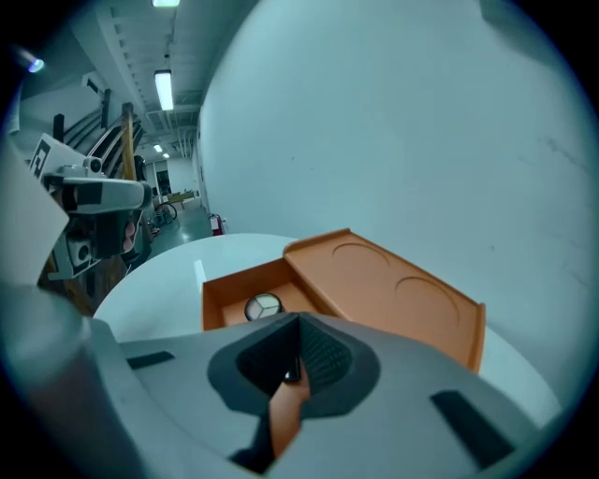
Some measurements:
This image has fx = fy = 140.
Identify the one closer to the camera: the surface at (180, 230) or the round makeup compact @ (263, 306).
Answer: the round makeup compact @ (263, 306)
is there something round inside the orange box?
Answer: Yes, there's a round item with pale sections and a dark rim in it.
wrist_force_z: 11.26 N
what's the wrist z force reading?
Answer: 11.26 N
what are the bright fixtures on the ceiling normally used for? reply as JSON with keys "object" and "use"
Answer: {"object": "ceiling lights", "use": "lighting the room"}
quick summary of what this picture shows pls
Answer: A wrist-camera view over a grey gripper facing an open orange box on a white table beside a pale wall, with a long corridor-like space in the background.
